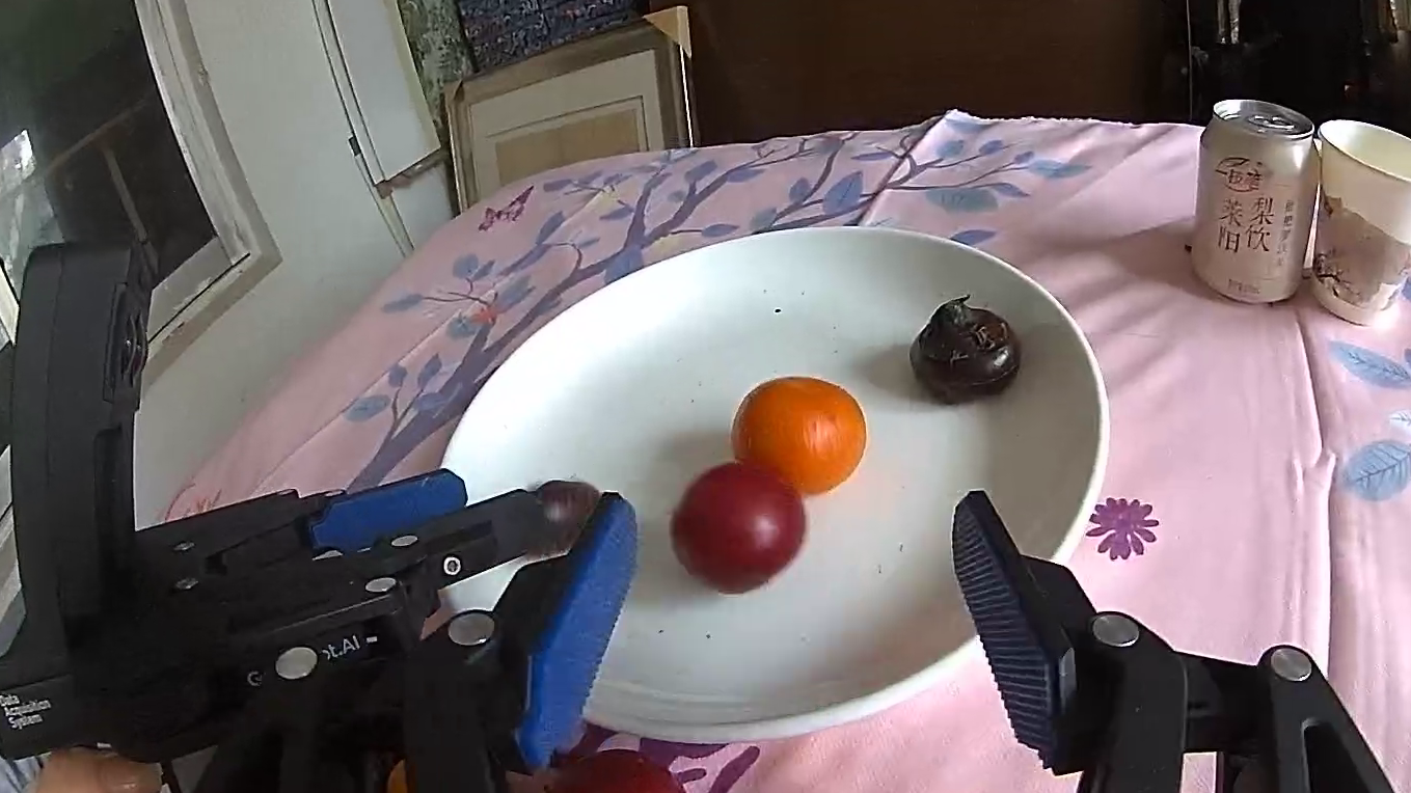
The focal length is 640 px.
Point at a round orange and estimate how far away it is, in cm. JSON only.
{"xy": [802, 429], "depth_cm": 20.7}
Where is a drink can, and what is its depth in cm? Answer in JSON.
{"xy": [1257, 166], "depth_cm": 22.4}
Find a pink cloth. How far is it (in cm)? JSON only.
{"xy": [1286, 438], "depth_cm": 19.4}
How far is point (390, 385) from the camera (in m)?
0.359
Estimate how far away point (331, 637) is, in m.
0.089
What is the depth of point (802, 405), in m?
0.211
